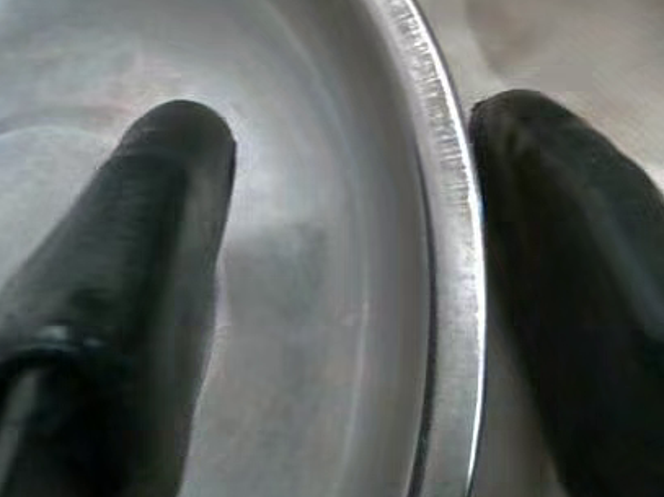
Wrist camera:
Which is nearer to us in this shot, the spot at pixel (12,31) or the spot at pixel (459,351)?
spot at pixel (459,351)

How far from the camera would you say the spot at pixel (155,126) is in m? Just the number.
0.084

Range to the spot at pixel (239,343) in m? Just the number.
0.111

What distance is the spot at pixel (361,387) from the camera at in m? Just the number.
0.098

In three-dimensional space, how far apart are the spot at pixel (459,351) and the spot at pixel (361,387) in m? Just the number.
0.034

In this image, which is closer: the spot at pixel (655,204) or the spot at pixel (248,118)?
spot at pixel (655,204)

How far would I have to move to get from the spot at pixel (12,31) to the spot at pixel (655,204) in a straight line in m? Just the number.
0.143

